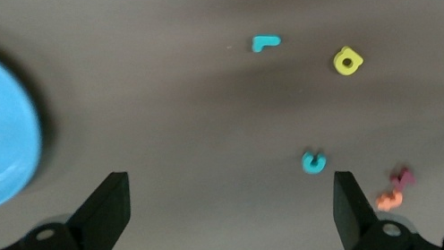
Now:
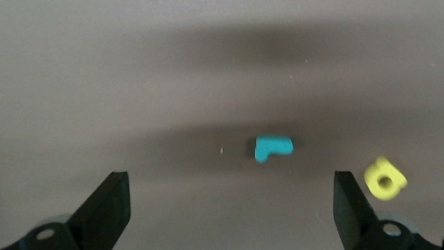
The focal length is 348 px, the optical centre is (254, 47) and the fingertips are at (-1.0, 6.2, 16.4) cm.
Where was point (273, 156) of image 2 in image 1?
[266, 47]
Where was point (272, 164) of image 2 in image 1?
[265, 52]
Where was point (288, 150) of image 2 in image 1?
[277, 43]
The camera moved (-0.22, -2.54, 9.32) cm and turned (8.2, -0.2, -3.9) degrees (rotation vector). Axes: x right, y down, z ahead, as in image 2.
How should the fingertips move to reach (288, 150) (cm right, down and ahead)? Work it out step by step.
In image 1: (277, 43)
Lens distortion: small
With the camera's turn undone = (277, 43) rotated by (-8.2, 0.2, 3.9) degrees = (277, 95)
Shift in y = 95 − 150 = -55 px
Pixels from centre = 95 − 47 = 48 px
Depth = (focal length × move down − pixels from centre × move ahead) / shift = (348 × (-2.54) − 48 × 9.32) / (-55) = (-883.92 − 447.36) / (-55) = -1331.28 / (-55) = 24.2 cm
Right of the camera = (x − centre x) × depth / focal length = (288 − 254) × 24.2 / 348 = 2.4 cm
Down from the camera = (y − centre y) × depth / focal length = (150 − 47) × 24.2 / 348 = 7.2 cm
From the fingertips = (right, down, depth) − fingertips = (2.4, 7.2, 24.2) − (-1.0, 6.2, 16.4) = (3.4, 1.0, 7.8) cm
Between the fingers? no
